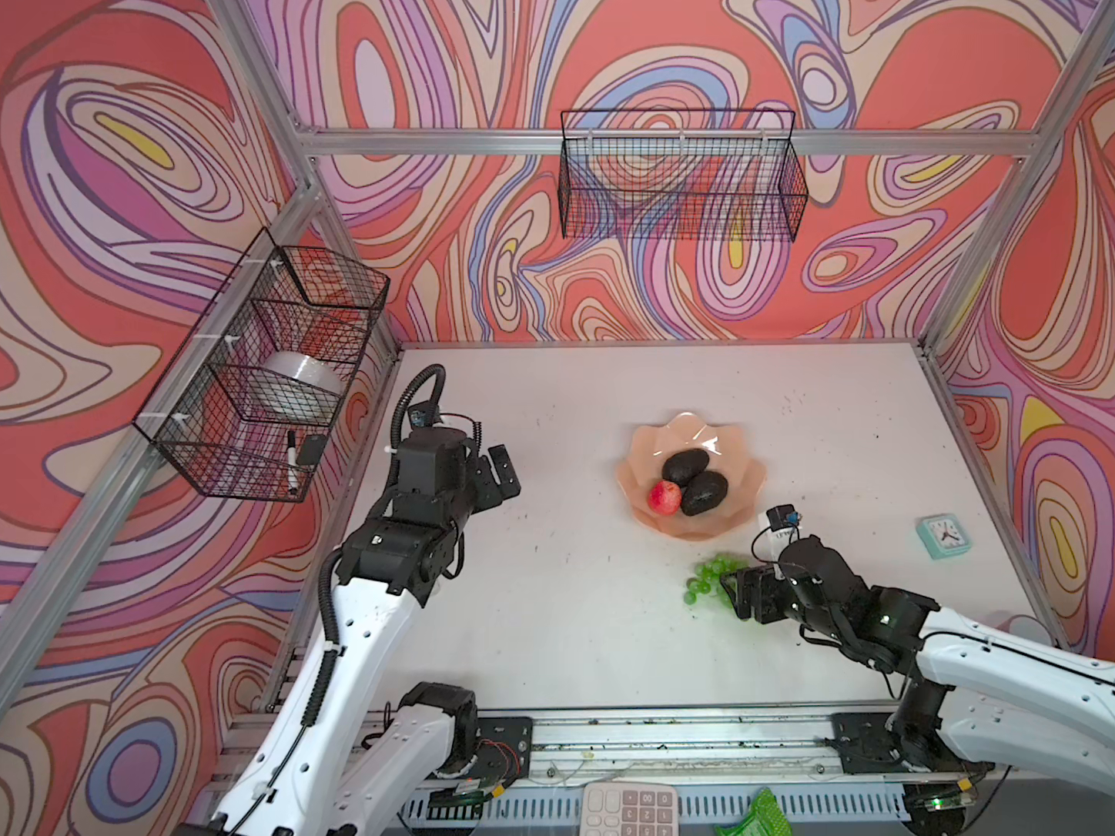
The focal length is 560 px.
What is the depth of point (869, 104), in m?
0.907
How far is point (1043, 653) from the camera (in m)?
0.509
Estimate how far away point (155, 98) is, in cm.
66.1
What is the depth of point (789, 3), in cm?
80.9
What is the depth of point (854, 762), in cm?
73.5
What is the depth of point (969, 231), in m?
1.080
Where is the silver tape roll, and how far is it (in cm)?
(308, 367), 74.9 cm
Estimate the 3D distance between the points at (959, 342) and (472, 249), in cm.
101.6
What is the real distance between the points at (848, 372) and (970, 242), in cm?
33.6
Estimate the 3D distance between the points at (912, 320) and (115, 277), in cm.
134.4
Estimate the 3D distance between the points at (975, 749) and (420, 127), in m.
1.128
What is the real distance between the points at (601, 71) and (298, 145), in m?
0.494
